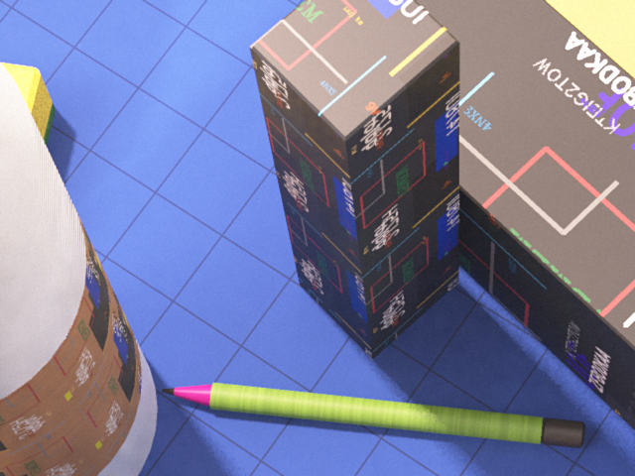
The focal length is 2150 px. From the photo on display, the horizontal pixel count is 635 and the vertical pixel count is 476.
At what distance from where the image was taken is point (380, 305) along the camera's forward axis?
2.344ft

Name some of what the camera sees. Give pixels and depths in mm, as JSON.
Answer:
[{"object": "pen", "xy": [386, 414], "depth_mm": 743}]

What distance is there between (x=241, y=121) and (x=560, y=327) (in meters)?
0.149

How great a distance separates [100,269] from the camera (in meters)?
0.646

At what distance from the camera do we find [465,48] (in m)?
0.714

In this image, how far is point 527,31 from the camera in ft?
2.345

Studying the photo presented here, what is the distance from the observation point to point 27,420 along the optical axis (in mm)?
626

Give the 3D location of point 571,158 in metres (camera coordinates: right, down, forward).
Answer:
(0.083, -0.026, 0.698)

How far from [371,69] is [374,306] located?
0.150 metres

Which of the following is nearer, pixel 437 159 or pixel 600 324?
pixel 437 159

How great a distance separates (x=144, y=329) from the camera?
768 millimetres

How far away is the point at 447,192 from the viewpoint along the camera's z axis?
0.675 metres

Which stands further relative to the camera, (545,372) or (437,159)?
(545,372)

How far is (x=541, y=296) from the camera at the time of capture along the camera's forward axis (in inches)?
28.11

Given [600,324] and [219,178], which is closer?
[600,324]

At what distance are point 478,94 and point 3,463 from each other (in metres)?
0.196

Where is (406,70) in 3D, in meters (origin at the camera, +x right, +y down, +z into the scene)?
(0.024, -0.045, 0.576)

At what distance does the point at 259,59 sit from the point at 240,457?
8.23 inches
